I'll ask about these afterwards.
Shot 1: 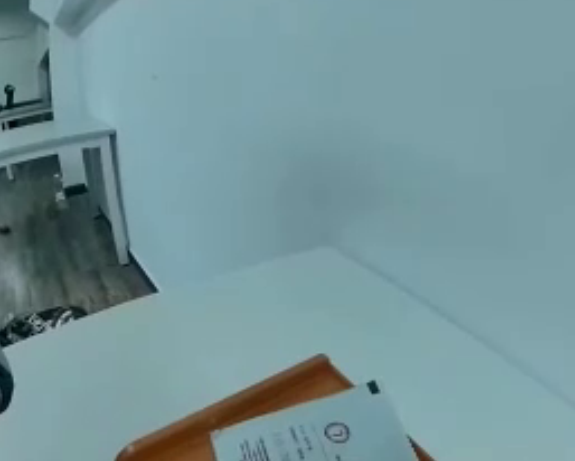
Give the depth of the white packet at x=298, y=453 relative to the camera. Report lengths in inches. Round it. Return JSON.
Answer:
{"answer_in": 5}
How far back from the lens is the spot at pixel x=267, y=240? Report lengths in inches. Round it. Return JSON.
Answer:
{"answer_in": 28}
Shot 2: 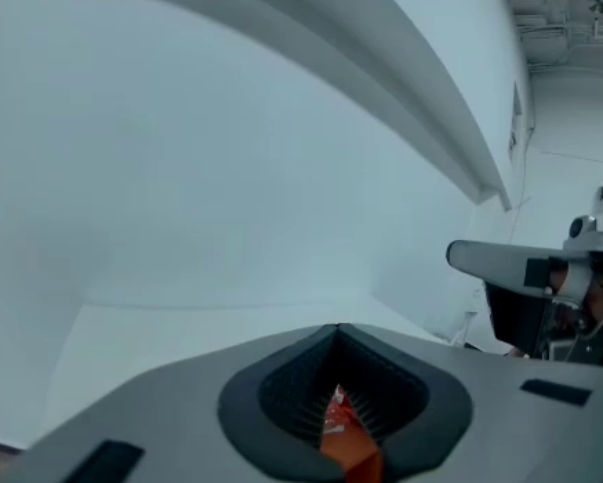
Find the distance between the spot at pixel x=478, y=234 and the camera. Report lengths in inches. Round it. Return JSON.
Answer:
{"answer_in": 45}
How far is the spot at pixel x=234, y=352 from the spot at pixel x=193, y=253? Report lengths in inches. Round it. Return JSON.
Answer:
{"answer_in": 15}
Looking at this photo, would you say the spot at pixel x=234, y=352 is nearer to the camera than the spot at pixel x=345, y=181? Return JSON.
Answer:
{"answer": true}
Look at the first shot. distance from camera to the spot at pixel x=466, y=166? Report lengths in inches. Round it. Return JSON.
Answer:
{"answer_in": 14}
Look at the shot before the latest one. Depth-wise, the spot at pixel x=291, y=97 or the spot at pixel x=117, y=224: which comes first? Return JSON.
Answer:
{"answer": "spot at pixel x=291, y=97"}
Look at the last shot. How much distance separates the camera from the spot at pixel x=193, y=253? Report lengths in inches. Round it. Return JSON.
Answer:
{"answer_in": 16}
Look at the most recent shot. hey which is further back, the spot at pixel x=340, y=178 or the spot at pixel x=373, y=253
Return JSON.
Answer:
{"answer": "spot at pixel x=373, y=253"}
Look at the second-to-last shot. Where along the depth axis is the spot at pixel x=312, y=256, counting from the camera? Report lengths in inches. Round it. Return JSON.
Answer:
{"answer_in": 20}
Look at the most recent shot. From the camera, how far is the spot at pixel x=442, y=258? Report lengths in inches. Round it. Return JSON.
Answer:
{"answer_in": 40}
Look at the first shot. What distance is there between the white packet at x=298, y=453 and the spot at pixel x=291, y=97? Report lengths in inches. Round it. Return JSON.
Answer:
{"answer_in": 22}
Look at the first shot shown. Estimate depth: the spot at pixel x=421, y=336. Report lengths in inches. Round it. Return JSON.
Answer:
{"answer_in": 14}
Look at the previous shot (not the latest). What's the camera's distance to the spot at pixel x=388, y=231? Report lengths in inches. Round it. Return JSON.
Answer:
{"answer_in": 18}
